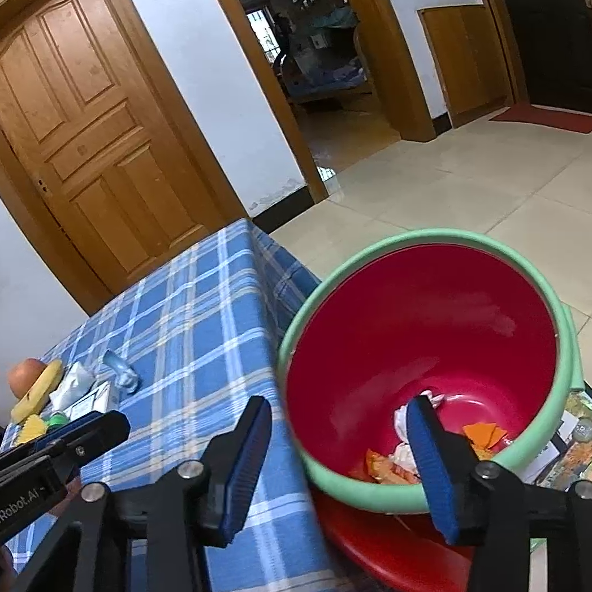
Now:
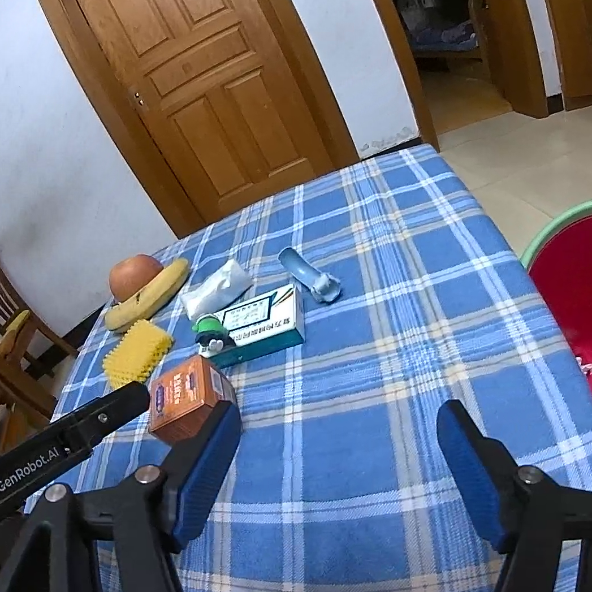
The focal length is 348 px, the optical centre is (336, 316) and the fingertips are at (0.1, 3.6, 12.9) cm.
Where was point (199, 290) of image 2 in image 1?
[60, 389]
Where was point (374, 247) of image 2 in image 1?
[169, 339]
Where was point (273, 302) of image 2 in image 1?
[96, 398]
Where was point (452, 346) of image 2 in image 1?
[193, 424]
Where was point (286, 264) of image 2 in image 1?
[110, 363]
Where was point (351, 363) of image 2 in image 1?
[135, 443]
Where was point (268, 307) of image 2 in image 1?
[92, 402]
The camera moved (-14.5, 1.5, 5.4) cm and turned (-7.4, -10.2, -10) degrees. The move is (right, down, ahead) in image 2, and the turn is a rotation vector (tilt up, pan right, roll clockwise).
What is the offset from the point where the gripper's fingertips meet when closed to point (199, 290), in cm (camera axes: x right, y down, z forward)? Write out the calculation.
In image 1: (60, 389)
Lens distortion: too large to triangulate
Depth ≈ 31.8 cm
Right of the camera ≈ -13.3 cm
Down from the camera ≈ -2.5 cm
From the fingertips = (right, down, depth) - fingertips = (-13.3, -2.5, 31.8) - (0.1, 3.6, 12.9) = (-13.4, -6.1, 18.9) cm
Is that point where the fingertips would close? no
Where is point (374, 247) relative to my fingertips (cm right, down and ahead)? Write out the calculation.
In image 1: (169, 339)
Lens distortion: too large to triangulate
Depth ≈ 30.4 cm
Right of the camera = (x - centre x) × depth / focal length = (374 - 336) × 30.4 / 348 = 3.3 cm
Down from the camera = (y - centre y) × depth / focal length = (247 - 316) × 30.4 / 348 = -6.0 cm
From the fingertips = (right, down, depth) - fingertips = (3.3, -6.0, 30.4) - (0.1, 3.6, 12.9) = (3.2, -9.6, 17.5) cm
Is that point where the fingertips would close? no
